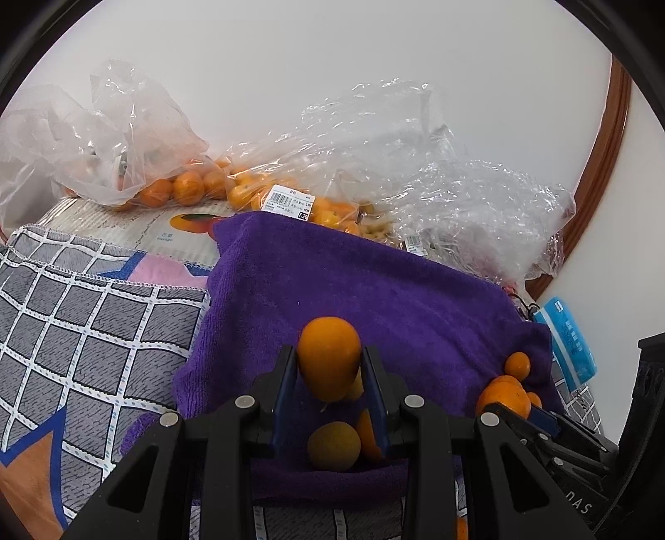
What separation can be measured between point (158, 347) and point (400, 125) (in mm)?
321

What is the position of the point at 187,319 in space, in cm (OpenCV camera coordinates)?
(-9.1, 2.0, 14.7)

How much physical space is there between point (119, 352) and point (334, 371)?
13.1 centimetres

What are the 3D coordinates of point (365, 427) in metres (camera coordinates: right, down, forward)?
(0.019, 0.072, 0.117)

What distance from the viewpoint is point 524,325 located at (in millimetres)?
235

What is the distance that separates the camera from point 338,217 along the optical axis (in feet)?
0.895

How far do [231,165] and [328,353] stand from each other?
27.4 cm

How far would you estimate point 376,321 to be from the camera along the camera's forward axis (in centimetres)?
21.3

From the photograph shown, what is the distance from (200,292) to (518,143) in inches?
21.27

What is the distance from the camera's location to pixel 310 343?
10.8cm

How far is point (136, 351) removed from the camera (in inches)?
4.72

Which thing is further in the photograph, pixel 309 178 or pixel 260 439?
pixel 309 178

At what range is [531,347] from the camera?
0.221 m

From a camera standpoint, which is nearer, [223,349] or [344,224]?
[223,349]

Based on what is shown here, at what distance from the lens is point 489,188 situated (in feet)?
0.796

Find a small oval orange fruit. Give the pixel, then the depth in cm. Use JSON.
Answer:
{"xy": [328, 357], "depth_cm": 10.6}

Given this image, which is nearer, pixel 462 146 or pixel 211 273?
pixel 211 273

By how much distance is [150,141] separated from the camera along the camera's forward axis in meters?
0.146
